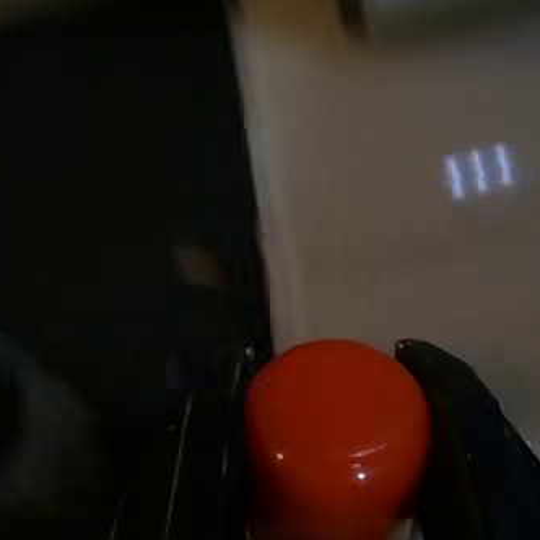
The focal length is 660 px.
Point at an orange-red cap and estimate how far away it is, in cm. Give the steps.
Pixel: (337, 417)
Opposite edges: (251, 462), (423, 462)
Apparent size = 423 - 251 = 172 px
Real size ~ 2.0 cm
Depth = focal length * real size / apparent size = 660 * 2.0 / 172 = 7.7 cm
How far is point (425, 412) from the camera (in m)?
0.082
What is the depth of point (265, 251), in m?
0.736
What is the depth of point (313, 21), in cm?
79.3
